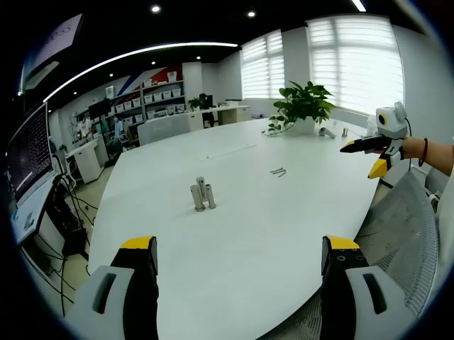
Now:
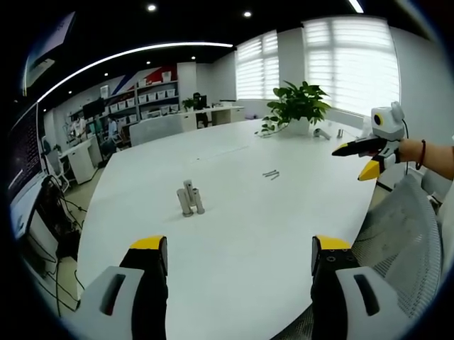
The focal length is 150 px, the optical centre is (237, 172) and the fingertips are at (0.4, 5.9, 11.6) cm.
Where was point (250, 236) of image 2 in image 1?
[260, 231]
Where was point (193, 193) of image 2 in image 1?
[205, 188]
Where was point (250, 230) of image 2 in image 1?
[259, 225]
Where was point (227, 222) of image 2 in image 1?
[237, 216]
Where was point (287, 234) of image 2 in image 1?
[295, 231]
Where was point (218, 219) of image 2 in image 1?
[228, 214]
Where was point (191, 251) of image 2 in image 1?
[203, 243]
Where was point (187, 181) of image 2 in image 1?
[200, 178]
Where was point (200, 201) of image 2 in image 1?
[212, 197]
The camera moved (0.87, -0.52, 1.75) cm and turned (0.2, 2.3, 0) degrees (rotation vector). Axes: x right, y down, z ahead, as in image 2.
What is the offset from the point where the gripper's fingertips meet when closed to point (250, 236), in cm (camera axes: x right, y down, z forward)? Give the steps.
Match in image 1: (260, 231)
Lens distortion: small
With the camera's turn undone = (260, 231) rotated by (-0.2, -2.3, 0) degrees = (254, 231)
Shift in y = 231 - 236 = -5 px, too small to triangulate
Estimated depth: about 26.7 cm
Right of the camera: about 2.5 cm
Down from the camera: about 12.2 cm
Offset = (right, down, depth) - fingertips = (2.5, 12.2, 26.7) - (0.4, 5.9, 11.6) = (2.1, 6.3, 15.1) cm
Between the fingers? no
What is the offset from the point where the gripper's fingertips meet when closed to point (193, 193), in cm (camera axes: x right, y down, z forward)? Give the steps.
Match in image 1: (205, 188)
Lens distortion: small
With the camera's turn undone = (205, 188) rotated by (-0.2, -2.3, 0) degrees = (199, 189)
Shift in x = 199 - 193 = 6 px, too small to triangulate
Estimated depth: about 31.0 cm
Right of the camera: about -9.5 cm
Down from the camera: about 4.3 cm
Offset = (right, down, depth) - fingertips = (-9.5, 4.3, 31.0) - (0.4, 5.9, 11.6) = (-9.9, -1.6, 19.4) cm
Between the fingers? no
